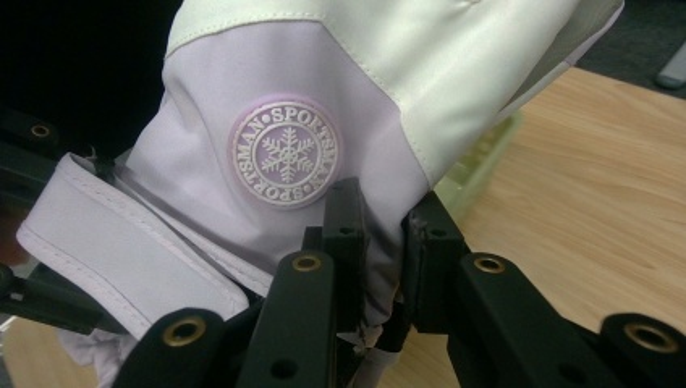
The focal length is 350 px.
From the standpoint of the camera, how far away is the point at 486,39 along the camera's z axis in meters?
0.08

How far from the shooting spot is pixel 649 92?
0.35m

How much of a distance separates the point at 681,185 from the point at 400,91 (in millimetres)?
350

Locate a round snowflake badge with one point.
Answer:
(283, 154)

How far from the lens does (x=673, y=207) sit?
28.9 centimetres

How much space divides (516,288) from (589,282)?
0.867 feet

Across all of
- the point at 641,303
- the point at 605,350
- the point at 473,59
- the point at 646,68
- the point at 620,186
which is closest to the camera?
the point at 605,350

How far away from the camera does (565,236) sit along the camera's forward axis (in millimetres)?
291

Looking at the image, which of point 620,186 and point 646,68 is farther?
point 646,68

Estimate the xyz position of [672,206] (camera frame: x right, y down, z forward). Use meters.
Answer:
(0.273, 0.010, 0.289)

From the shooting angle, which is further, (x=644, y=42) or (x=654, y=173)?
(x=644, y=42)

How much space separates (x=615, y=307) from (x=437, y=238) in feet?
0.87

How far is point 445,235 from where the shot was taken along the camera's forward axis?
0.258 feet

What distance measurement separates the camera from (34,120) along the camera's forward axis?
0.13 metres

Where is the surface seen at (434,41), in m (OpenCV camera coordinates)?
(0.021, -0.035, 0.079)

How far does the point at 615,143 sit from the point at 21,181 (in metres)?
0.43

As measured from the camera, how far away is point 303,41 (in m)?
0.08

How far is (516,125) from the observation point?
0.870 feet
